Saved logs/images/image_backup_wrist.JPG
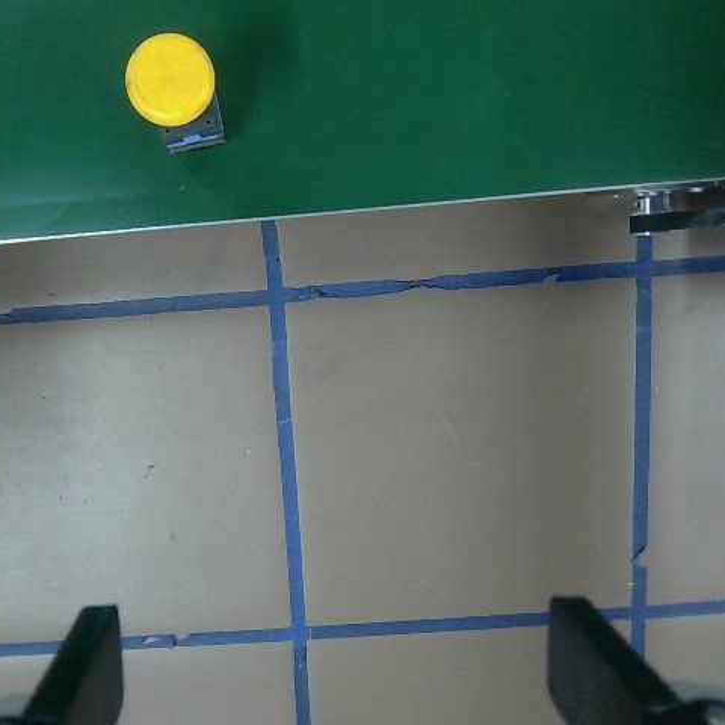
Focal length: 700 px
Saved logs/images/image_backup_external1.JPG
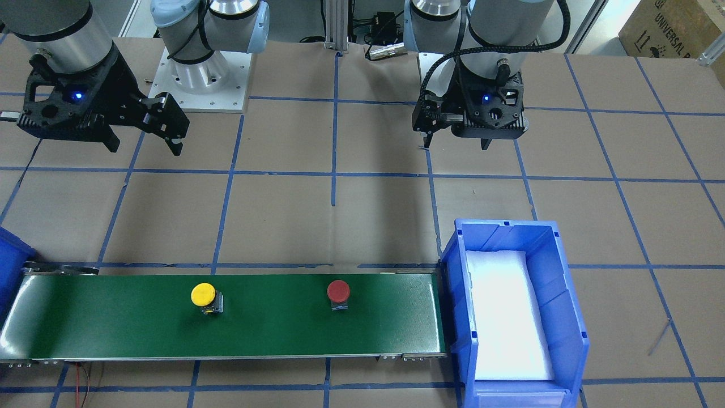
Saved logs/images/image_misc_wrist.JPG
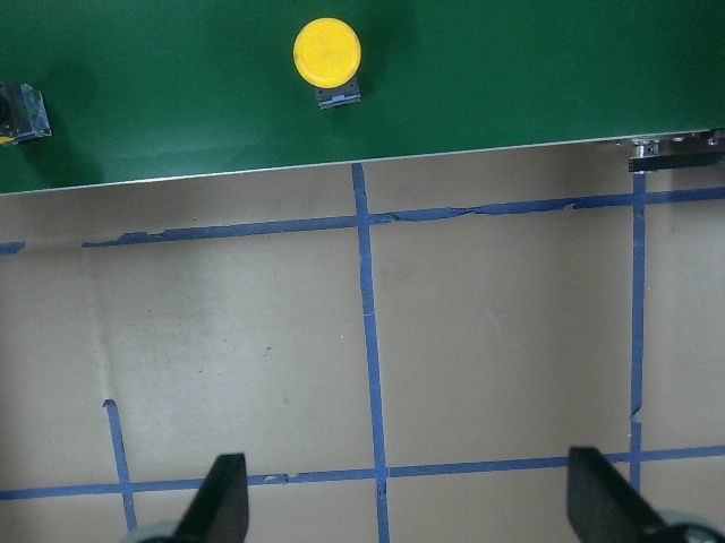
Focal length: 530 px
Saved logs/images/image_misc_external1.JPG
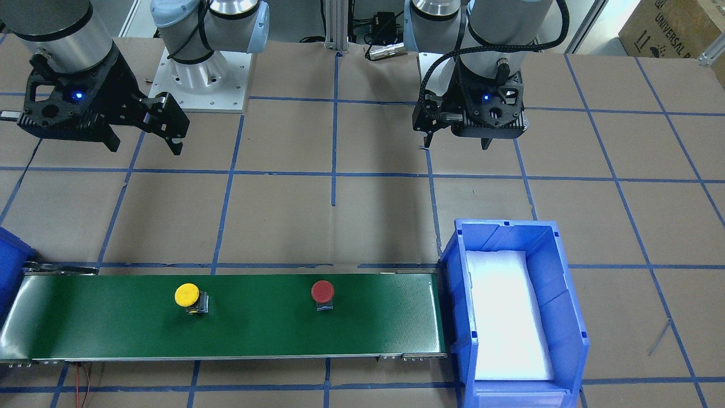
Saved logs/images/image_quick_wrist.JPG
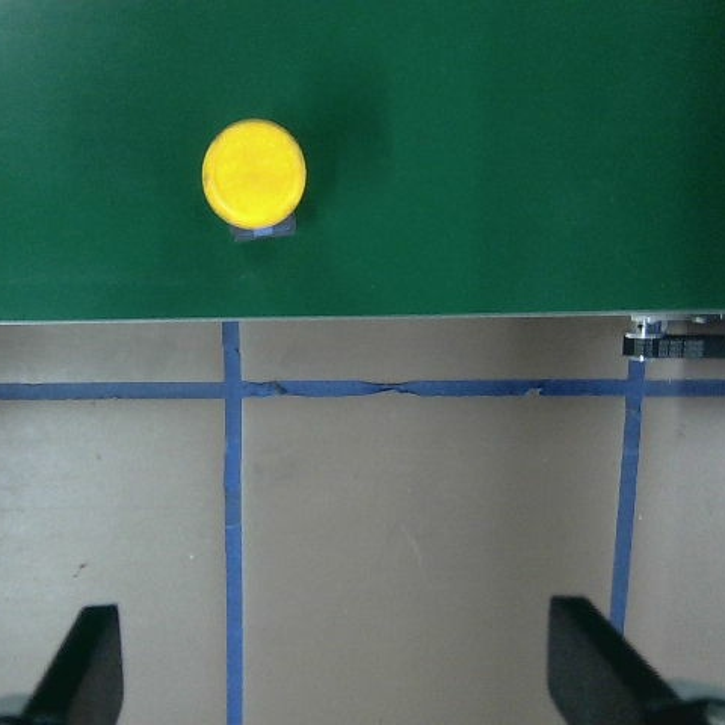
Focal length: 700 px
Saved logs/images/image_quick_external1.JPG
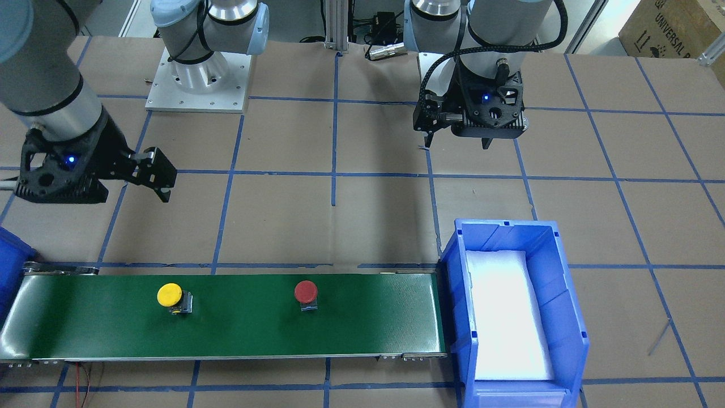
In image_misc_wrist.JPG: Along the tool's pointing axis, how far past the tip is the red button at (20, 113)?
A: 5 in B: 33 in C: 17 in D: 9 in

D

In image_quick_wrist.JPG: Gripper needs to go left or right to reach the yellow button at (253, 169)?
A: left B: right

A

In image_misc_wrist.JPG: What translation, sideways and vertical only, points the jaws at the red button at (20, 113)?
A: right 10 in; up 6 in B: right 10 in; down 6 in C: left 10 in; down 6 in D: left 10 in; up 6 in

D

